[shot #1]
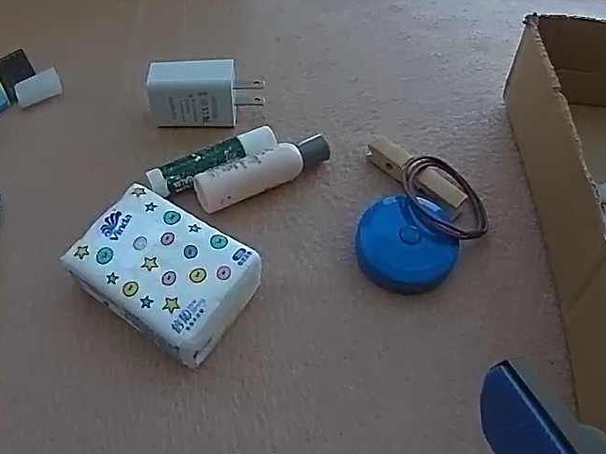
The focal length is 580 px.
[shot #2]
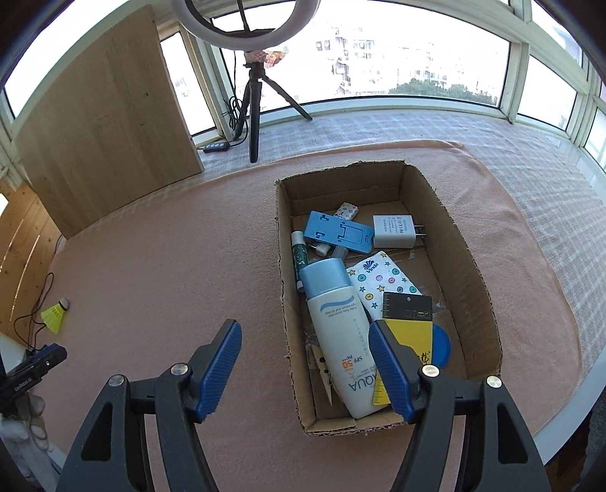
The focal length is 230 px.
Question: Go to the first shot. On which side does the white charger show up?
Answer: Left.

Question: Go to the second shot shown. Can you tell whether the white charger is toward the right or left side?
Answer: Right.

